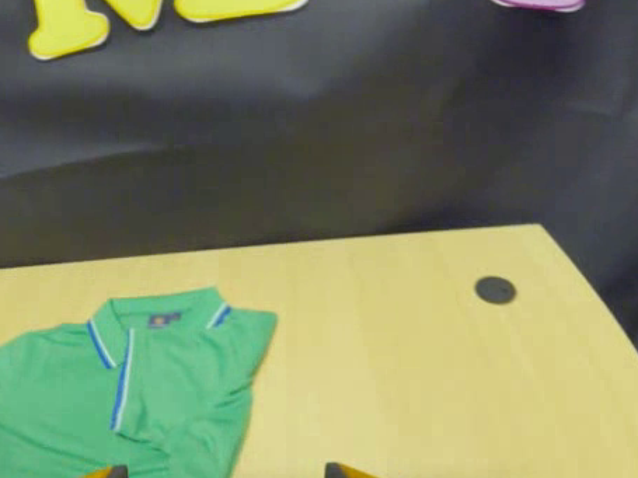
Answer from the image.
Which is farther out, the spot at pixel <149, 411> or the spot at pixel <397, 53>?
spot at pixel <397, 53>
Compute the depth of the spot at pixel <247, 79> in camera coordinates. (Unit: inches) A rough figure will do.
20
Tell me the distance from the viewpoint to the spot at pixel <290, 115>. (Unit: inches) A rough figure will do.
21
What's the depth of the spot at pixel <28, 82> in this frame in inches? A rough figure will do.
18
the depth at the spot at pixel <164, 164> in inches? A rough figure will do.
22
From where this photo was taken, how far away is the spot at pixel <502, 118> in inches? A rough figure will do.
21
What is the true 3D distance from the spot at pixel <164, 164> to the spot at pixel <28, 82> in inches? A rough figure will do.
9
